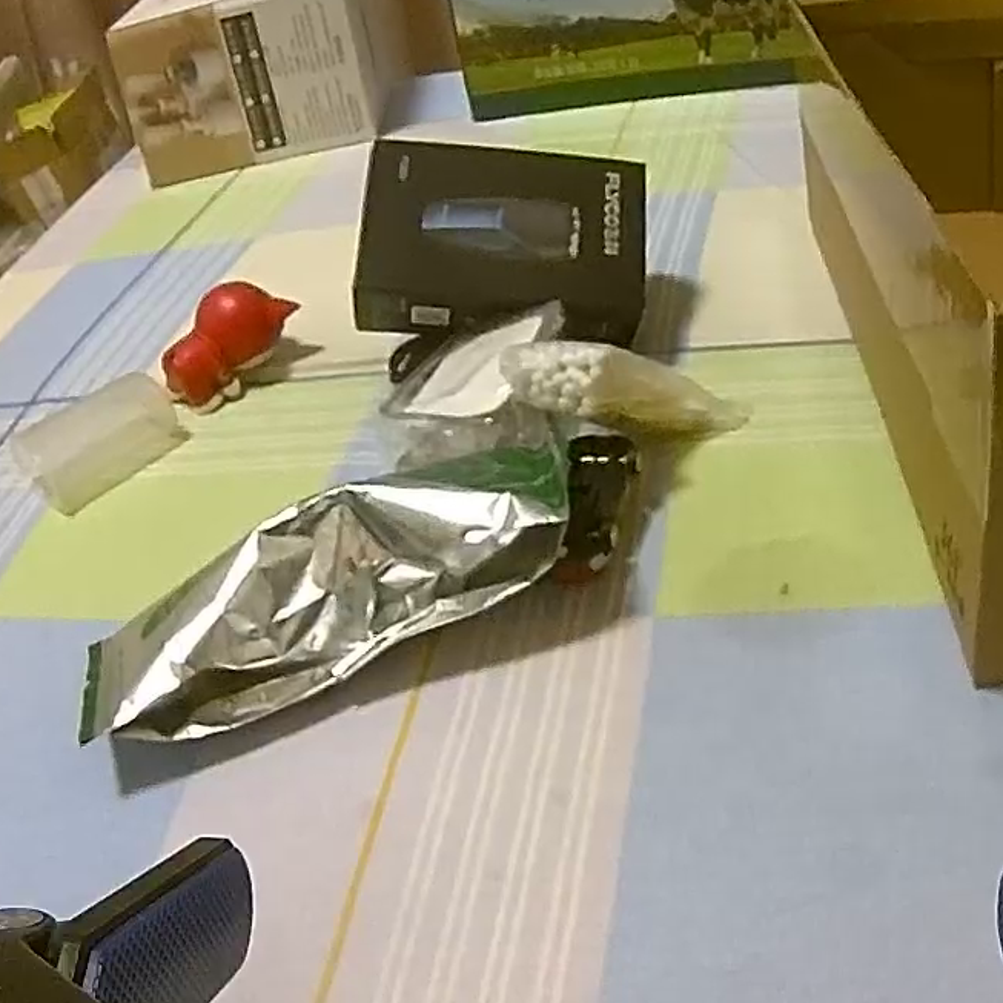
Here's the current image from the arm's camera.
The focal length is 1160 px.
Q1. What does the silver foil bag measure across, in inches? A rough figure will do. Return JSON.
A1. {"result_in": 2}

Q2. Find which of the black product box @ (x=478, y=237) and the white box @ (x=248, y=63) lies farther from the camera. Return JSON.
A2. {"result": "white box"}

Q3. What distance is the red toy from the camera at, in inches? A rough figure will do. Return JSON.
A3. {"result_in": 21}

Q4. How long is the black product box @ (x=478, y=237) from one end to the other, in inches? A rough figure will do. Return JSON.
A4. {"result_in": 5}

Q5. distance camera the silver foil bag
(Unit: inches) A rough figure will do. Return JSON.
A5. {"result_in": 14}

